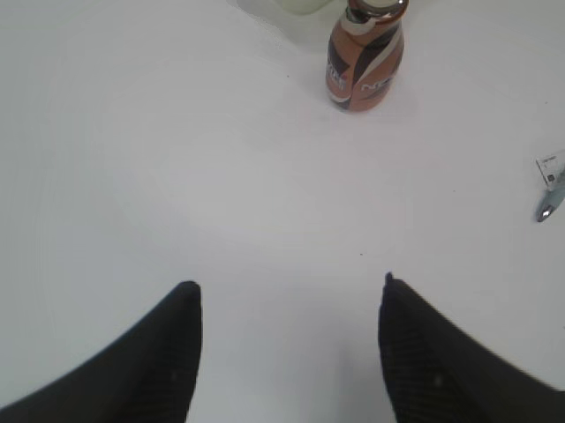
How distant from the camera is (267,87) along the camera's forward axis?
0.41 metres

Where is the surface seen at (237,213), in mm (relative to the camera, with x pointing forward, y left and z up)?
(394, 42, -15)

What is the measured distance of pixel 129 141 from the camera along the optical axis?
41.0cm

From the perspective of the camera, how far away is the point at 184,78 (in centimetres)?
41.6

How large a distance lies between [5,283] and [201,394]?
0.672 feet

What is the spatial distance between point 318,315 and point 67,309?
223mm

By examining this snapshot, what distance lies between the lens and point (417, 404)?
0.306 feet

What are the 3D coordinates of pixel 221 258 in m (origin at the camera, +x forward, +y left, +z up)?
(0.389, 0.056, -0.055)

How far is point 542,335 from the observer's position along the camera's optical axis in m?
0.36

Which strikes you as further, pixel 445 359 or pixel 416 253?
pixel 416 253

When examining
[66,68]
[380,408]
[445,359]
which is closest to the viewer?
[445,359]

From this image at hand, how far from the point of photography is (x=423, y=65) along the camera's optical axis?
1.323 feet

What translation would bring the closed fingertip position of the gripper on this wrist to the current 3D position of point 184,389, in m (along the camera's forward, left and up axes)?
(-0.017, 0.025, -0.014)

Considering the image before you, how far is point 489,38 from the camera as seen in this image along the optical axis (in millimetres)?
403

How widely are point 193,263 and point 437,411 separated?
0.33 metres

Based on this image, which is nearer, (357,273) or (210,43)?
(357,273)

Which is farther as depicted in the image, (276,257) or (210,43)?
(210,43)

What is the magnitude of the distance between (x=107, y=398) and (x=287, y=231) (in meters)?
0.32

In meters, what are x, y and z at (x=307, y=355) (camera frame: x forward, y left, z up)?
(0.372, -0.021, -0.135)

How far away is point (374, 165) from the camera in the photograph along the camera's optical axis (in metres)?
0.39

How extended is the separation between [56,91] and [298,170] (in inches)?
9.69

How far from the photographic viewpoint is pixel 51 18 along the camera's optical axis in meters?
0.43

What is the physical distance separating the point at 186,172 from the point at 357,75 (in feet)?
0.58

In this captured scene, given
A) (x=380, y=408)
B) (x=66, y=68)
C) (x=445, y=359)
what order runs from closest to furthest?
(x=445, y=359) < (x=380, y=408) < (x=66, y=68)

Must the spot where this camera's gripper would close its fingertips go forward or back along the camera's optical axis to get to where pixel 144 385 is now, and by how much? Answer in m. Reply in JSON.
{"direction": "back", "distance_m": 0.044}

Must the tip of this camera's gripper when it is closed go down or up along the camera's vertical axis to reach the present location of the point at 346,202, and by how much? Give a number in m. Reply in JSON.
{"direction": "up", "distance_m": 0.027}

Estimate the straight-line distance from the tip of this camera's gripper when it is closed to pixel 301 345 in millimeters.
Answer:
270
